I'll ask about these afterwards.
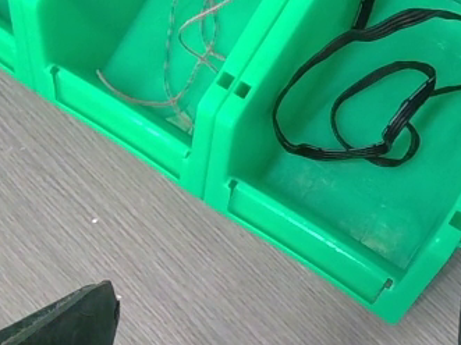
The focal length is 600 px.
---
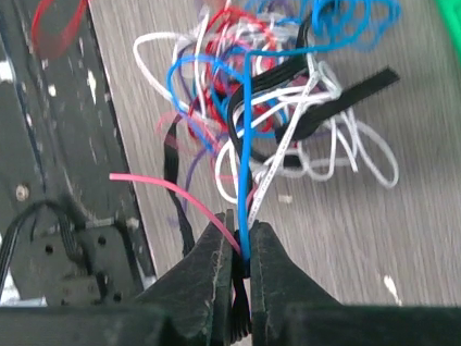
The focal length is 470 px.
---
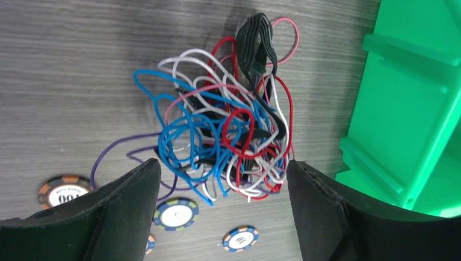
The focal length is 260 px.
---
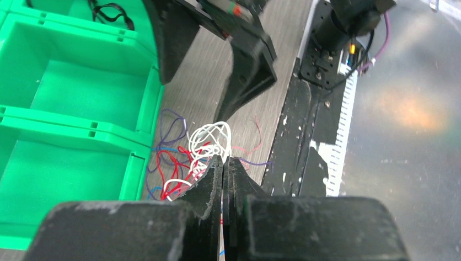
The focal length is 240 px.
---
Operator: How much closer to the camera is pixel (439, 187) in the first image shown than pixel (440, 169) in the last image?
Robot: 122 mm
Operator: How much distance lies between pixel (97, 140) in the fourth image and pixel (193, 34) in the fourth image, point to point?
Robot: 155 mm
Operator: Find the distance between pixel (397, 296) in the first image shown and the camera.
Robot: 276 mm
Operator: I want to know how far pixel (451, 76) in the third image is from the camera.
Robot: 131 mm
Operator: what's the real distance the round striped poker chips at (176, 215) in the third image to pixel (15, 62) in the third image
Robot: 159 mm
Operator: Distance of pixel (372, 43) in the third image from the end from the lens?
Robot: 262 mm
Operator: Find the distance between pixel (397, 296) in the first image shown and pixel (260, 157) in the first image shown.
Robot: 105 mm
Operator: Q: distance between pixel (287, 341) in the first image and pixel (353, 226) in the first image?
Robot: 77 mm
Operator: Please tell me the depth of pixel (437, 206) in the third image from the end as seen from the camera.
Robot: 271 mm
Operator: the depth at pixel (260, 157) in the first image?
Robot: 326 mm
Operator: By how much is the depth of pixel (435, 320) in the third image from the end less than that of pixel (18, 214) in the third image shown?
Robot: 153 mm
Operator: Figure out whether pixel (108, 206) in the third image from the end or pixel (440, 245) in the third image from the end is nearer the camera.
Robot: pixel (440, 245) in the third image from the end
